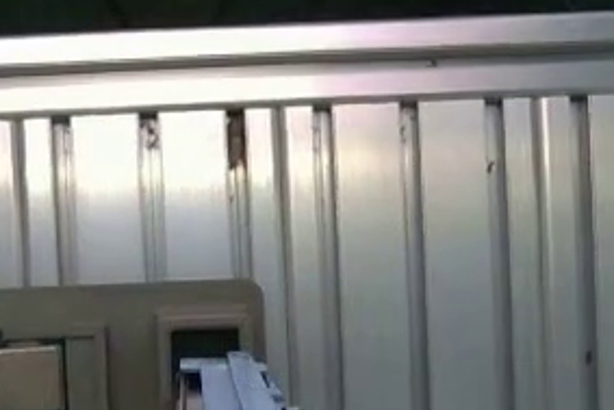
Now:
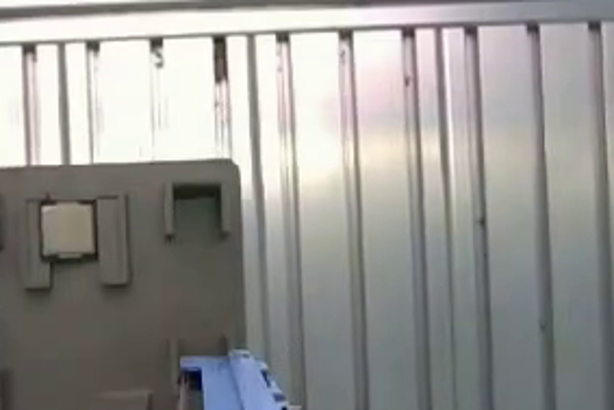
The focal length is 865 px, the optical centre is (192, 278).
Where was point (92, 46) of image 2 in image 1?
[59, 122]
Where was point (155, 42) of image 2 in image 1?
[146, 115]
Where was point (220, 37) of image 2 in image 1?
[236, 109]
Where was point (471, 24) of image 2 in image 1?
[581, 90]
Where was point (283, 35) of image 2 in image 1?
[321, 106]
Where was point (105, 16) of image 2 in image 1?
[80, 79]
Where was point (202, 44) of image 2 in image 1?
[212, 118]
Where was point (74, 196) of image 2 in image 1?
[35, 332]
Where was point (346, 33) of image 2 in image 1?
[407, 103]
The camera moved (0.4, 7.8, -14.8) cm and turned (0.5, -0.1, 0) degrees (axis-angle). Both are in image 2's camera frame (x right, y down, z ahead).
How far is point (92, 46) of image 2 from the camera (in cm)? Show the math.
In image 1: (59, 122)
Lens distortion: small
With the camera's turn undone = (59, 122) rotated by (-0.5, 0.1, 0) degrees = (61, 130)
Disparity in y = 130 - 46 = 84 px
Pixels from centre = 130 - 278 = -148 px
Depth = (focal length * move down - pixels from centre * move ahead) / disparity = (865 * 7.8 - (-148) * (-14.8)) / 84 = (6747 - 2190.4) / 84 = 4556.6 / 84 = 54.2 cm
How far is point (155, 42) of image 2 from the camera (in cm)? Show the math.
In image 1: (146, 115)
Lens distortion: small
With the camera's turn undone = (146, 115) rotated by (-0.5, 0.1, 0) degrees = (148, 123)
Disparity in y = 123 - 42 = 81 px
Pixels from centre = 123 - 278 = -155 px
Depth = (focal length * move down - pixels from centre * move ahead) / disparity = (865 * 7.8 - (-155) * (-14.8)) / 81 = (6747 - 2294) / 81 = 4453 / 81 = 55.0 cm
